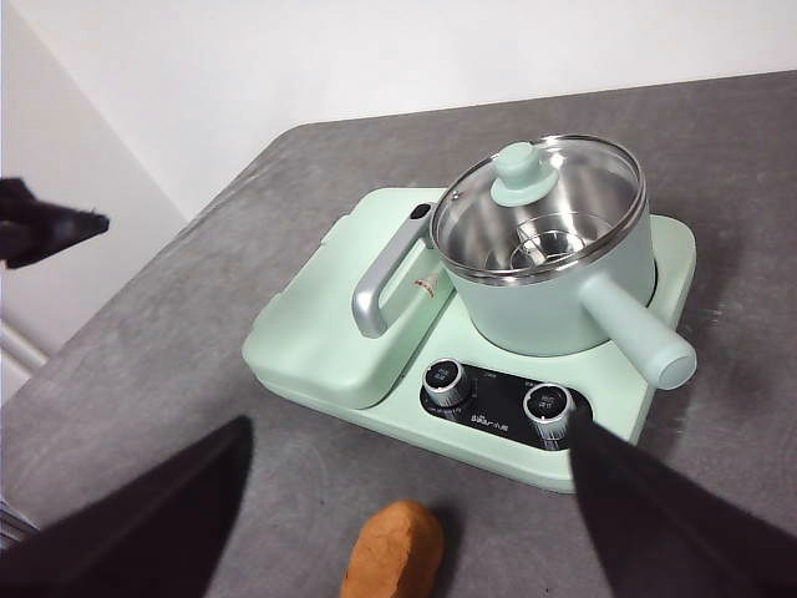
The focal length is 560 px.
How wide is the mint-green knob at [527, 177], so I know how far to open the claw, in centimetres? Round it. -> Something like 4 centimetres.
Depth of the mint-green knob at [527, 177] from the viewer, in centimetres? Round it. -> 38 centimetres, roughly.
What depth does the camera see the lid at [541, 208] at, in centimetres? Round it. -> That's 42 centimetres.
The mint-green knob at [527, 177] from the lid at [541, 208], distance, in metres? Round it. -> Just about 0.04 metres.
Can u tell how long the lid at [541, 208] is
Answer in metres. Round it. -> Somewhere around 0.15 metres.
